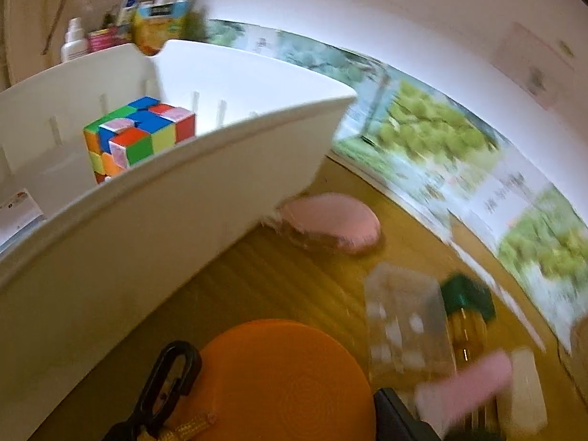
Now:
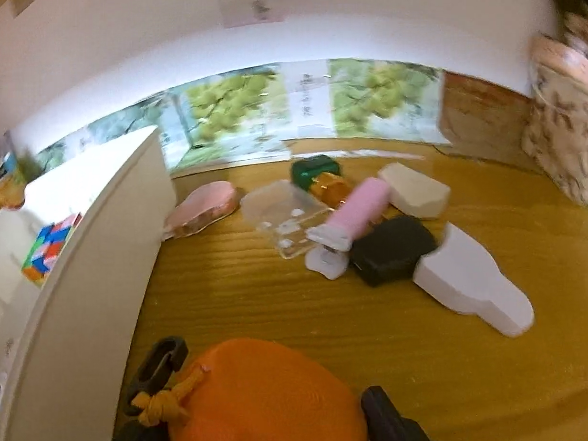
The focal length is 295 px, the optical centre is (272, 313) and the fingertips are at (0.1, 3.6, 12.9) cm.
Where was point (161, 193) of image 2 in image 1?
[303, 170]
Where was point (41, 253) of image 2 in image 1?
[117, 128]
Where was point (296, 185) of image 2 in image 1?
[442, 296]
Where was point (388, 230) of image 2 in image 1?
out of view
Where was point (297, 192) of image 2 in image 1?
[435, 301]
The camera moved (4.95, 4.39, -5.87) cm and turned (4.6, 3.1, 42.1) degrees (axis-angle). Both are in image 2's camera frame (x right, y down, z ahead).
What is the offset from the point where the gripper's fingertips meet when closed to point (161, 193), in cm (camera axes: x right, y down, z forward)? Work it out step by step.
In image 1: (303, 170)
Lens distortion: too large to triangulate
Depth by eye ~ 24.2 cm
Right of the camera ~ -10.2 cm
Down from the camera ~ -11.0 cm
From the fingertips = (right, down, depth) - fingertips = (-10.2, -11.0, 24.2) - (0.1, 3.6, 12.9) = (-10.3, -14.6, 11.3) cm
If I closed now, would that point be between the fingertips? no
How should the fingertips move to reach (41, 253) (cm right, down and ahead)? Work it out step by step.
In image 1: (117, 128)
Lens distortion: too large to triangulate
Depth by eye ~ 18.9 cm
Right of the camera ~ -19.5 cm
Down from the camera ~ -5.1 cm
From the fingertips = (right, down, depth) - fingertips = (-19.5, -5.1, 18.9) - (0.1, 3.6, 12.9) = (-19.6, -8.7, 6.0) cm
If I closed now, would that point be between the fingertips? no
